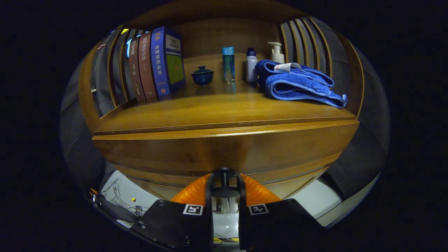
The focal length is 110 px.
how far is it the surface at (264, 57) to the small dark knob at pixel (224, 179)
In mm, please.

481 mm.

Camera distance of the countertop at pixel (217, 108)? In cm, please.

14.7 cm.

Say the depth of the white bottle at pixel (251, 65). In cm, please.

29.1 cm.

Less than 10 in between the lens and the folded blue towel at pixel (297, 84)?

Yes.

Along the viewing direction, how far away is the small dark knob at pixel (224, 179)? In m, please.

0.119 m.

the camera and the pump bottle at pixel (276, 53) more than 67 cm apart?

No.

